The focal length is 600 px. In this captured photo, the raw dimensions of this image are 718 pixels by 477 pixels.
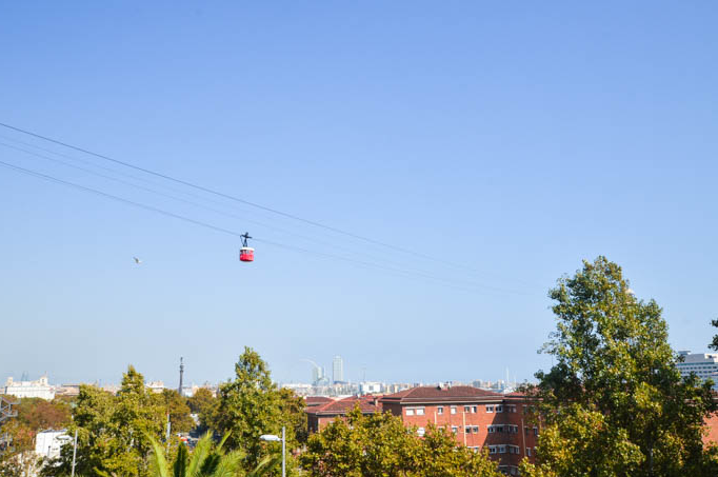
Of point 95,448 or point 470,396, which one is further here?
point 470,396

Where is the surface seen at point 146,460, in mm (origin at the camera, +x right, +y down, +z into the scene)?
(-13666, 14310, 38321)

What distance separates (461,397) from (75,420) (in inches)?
1593

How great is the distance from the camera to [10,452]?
5964 cm

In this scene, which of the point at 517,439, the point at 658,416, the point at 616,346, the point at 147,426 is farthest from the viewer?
the point at 517,439

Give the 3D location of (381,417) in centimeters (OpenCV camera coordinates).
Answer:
(142, 1123, 3739)

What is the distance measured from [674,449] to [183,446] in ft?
61.1

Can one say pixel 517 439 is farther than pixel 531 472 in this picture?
Yes

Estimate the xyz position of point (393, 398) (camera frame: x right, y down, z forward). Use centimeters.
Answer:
(409, 1916, 7134)

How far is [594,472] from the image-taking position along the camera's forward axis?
24523 mm

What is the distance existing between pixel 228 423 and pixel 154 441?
19.9m

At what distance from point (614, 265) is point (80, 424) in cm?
4188

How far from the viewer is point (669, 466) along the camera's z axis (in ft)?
75.8

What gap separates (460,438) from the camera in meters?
67.1

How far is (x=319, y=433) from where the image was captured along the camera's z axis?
1385 inches

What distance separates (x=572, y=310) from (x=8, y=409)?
44883 mm

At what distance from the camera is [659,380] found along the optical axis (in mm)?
25638

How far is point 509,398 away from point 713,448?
47.3 m

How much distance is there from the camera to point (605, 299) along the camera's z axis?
3625 centimetres

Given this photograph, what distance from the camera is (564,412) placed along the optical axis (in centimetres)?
3432

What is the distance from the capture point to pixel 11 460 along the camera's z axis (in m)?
59.9

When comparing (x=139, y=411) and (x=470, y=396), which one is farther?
(x=470, y=396)

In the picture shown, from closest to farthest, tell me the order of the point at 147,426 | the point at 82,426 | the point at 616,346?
the point at 616,346 → the point at 147,426 → the point at 82,426
